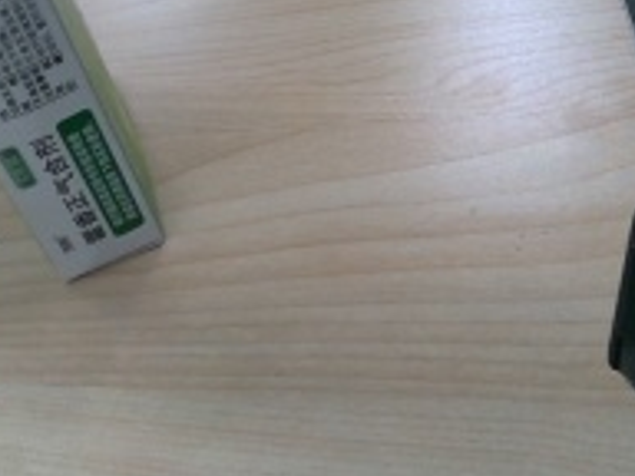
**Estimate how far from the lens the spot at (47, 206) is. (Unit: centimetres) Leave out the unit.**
15.8

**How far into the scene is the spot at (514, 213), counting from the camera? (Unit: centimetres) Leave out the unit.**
17.0

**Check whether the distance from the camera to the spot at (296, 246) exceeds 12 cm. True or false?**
true

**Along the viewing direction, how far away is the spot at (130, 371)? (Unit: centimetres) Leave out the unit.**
15.4

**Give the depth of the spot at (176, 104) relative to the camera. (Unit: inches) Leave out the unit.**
8.8

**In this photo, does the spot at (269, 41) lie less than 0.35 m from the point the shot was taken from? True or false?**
true

